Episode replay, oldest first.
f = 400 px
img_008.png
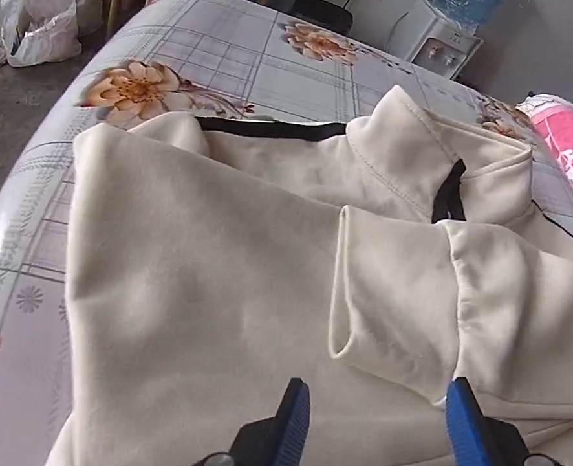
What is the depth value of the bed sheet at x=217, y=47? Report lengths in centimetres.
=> The bed sheet at x=217, y=47 sits about 36.7 centimetres away.
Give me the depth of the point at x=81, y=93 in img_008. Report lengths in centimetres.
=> The depth is 27.5 centimetres.
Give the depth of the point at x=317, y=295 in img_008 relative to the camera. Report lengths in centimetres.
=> 21.3 centimetres from the camera.
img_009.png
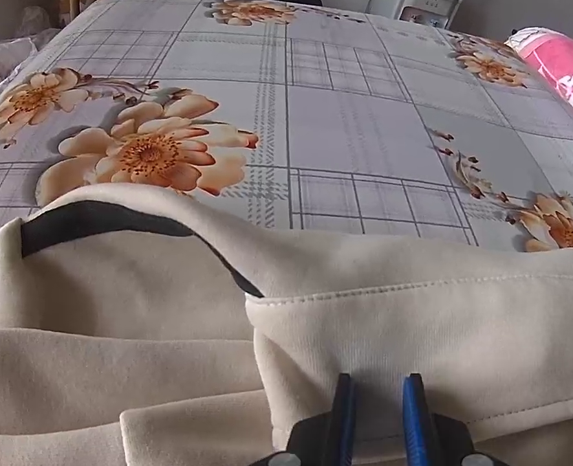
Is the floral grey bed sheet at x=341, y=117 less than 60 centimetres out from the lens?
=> Yes.
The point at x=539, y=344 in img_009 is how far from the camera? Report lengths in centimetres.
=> Roughly 11.7 centimetres.
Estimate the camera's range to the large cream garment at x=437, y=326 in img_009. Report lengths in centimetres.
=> 12.3 centimetres or so.
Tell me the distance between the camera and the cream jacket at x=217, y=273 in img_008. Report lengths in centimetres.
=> Roughly 20.0 centimetres.
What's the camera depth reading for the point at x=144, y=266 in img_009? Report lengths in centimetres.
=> I'd say 15.5 centimetres.
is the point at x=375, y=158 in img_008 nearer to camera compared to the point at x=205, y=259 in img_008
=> No.
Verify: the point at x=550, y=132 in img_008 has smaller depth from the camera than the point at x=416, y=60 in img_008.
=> Yes.
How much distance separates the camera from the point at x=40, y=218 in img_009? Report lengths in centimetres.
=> Close to 14.2 centimetres.
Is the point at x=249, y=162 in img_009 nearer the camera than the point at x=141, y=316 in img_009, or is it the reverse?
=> The point at x=141, y=316 in img_009.
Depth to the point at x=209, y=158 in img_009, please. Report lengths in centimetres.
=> Somewhere near 21.4 centimetres.
